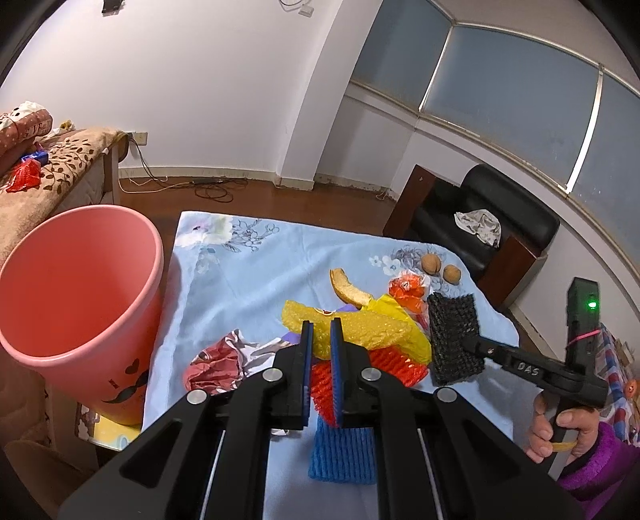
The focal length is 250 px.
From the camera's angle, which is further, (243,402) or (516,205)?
(516,205)

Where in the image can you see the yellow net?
(360, 328)

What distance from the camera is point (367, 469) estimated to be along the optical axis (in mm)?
131

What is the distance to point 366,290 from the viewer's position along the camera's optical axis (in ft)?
1.049

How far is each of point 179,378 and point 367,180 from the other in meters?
2.423

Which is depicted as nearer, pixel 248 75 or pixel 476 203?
pixel 248 75

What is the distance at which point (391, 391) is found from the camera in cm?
7.0

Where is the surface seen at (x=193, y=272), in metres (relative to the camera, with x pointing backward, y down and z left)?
(-0.229, 0.009, 0.130)

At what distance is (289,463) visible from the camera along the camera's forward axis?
0.132 m

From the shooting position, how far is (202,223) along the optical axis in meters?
0.297

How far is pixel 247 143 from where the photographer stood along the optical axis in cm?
150.9

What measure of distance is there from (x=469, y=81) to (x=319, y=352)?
2.492 metres

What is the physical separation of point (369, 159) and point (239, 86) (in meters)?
1.365

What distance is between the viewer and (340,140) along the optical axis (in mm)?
1897

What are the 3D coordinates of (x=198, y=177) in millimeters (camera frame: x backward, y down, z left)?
(-1471, -593, 838)

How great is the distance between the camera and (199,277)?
0.231 m

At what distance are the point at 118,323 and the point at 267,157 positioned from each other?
174.9 centimetres

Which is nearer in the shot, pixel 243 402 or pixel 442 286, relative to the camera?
pixel 243 402

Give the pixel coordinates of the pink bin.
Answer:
(80, 280)
